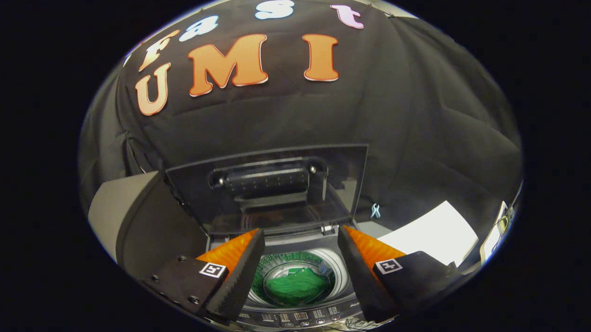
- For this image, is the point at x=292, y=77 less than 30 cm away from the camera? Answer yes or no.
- No
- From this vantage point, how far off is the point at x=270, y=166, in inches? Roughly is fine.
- Depth: 9 in.
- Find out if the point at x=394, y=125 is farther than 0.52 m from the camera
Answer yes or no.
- Yes
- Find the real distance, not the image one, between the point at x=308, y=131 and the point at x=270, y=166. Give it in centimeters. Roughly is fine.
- It comes to 50 cm.
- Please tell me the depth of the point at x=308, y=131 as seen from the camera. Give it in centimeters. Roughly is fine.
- The depth is 69 cm.
